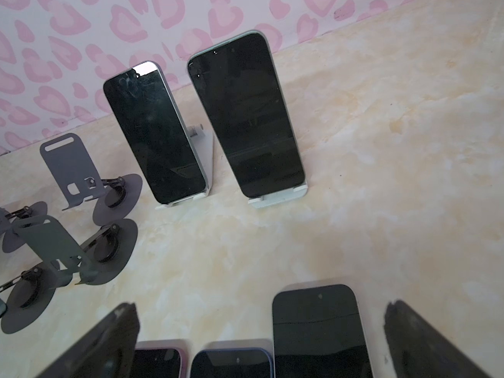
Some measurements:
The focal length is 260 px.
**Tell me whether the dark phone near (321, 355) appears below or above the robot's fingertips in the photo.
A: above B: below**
B: below

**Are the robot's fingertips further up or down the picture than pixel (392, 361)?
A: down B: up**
B: up

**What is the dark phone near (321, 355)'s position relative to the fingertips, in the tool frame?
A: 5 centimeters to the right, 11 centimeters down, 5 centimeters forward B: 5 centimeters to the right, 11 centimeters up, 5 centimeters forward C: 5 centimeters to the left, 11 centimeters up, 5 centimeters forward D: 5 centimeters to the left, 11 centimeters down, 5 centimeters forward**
A: 5 centimeters to the right, 11 centimeters down, 5 centimeters forward

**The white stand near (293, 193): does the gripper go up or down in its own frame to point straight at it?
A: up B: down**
B: down

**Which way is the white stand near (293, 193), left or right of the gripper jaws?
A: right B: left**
A: right

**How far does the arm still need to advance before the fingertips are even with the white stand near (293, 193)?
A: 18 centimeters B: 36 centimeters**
A: 18 centimeters

